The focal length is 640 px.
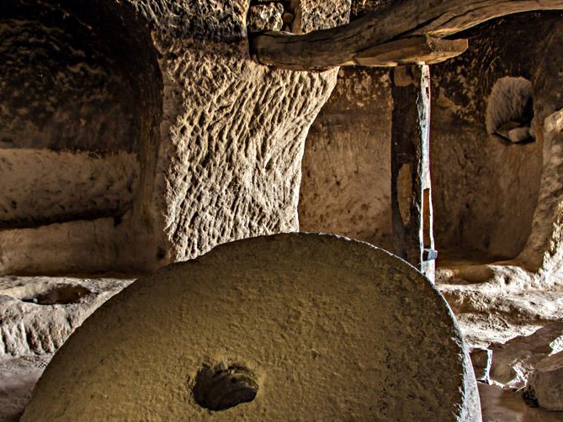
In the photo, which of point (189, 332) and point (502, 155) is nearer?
point (189, 332)

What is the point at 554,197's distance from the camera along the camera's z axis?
4.63 metres

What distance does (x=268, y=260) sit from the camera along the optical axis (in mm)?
2006

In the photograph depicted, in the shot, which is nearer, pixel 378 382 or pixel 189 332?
pixel 378 382

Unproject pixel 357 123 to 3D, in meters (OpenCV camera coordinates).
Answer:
(0.61, -0.71, 5.28)

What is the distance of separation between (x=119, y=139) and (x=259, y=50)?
3.71 ft

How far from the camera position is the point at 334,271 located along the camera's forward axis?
1.89 meters

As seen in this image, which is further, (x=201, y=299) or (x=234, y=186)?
(x=234, y=186)

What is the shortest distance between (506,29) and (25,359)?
407 centimetres

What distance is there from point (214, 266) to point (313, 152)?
3.18 meters

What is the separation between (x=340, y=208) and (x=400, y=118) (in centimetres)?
168

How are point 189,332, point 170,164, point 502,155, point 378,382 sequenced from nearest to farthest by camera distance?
point 378,382 < point 189,332 < point 170,164 < point 502,155

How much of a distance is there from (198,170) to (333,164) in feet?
5.61

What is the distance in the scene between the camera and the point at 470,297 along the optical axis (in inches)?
170

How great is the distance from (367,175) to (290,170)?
1267mm

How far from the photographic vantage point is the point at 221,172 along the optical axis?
388 cm

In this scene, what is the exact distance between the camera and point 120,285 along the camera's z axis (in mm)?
3549

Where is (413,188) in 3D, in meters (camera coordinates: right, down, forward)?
(0.75, -0.13, 3.71)

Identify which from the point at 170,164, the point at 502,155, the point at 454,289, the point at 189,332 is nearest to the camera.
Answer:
the point at 189,332

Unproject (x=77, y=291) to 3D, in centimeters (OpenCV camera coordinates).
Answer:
(-112, 44, 346)

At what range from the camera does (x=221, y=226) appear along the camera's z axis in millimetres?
3916

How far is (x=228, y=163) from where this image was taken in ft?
12.8

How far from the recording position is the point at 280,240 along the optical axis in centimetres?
204
